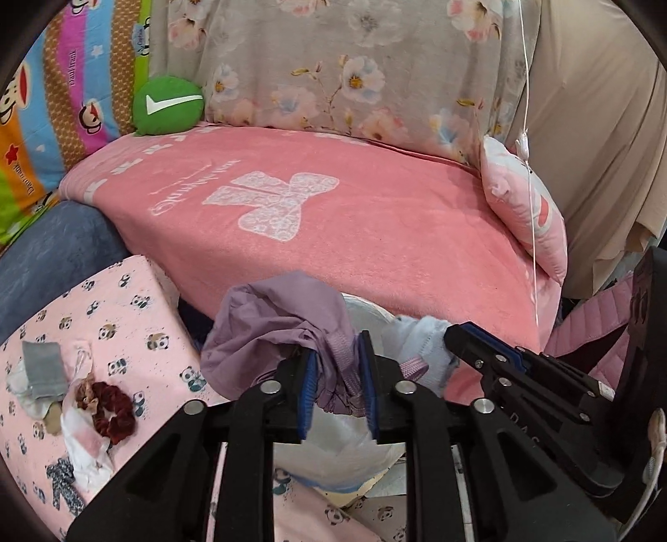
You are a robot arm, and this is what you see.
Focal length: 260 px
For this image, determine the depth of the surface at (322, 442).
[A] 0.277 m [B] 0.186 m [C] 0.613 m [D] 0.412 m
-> [B] 0.186 m
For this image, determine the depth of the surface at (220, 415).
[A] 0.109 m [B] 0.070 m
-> [B] 0.070 m
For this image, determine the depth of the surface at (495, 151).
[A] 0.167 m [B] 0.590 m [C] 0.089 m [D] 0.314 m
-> [B] 0.590 m
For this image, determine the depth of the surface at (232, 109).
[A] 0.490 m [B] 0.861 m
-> [B] 0.861 m
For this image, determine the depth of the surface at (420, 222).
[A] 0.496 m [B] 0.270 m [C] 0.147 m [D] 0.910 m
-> [A] 0.496 m
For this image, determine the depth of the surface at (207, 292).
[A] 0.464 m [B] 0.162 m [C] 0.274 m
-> [A] 0.464 m
